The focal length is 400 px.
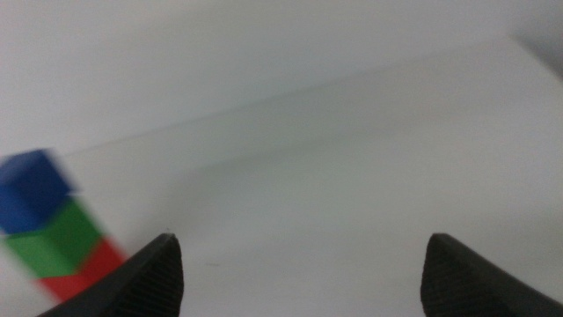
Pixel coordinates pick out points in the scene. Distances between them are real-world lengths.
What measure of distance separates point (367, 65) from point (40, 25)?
0.484 m

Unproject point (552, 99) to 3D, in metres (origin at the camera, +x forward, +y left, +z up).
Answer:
(0.409, -0.278, 0.060)

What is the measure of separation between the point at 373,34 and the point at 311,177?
25.6 cm

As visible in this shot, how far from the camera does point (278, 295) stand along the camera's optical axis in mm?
317

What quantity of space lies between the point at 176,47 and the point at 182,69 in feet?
0.113

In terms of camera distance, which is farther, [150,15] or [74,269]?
[150,15]

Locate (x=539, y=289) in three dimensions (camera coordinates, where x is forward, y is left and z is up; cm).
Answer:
(25.9, -16.8, -8.6)

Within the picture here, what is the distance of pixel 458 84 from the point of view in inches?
19.18

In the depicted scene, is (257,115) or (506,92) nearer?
(506,92)

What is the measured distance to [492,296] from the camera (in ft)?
0.277

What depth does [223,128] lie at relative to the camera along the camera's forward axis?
22.32 inches

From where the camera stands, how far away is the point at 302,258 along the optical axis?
13.36 inches

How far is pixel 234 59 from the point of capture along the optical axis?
594 mm

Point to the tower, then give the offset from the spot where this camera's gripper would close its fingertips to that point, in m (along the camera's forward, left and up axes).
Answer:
[53, 230], offset (0.210, 0.194, -0.028)

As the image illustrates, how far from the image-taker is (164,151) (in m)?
0.564

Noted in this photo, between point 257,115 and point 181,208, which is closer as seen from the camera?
point 181,208

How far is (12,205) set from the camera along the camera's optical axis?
0.307 meters
